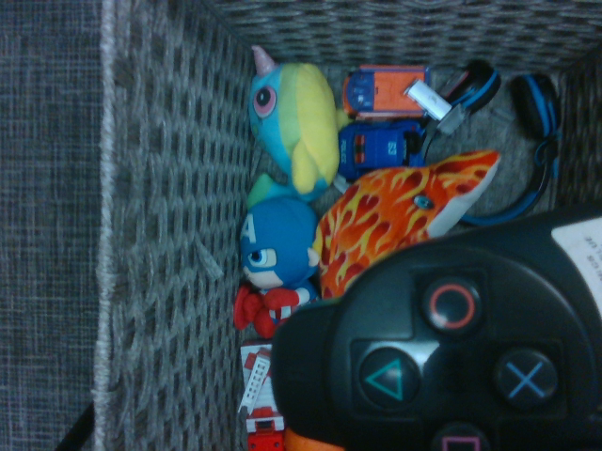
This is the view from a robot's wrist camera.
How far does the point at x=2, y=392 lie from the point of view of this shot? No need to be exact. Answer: 0.29 m
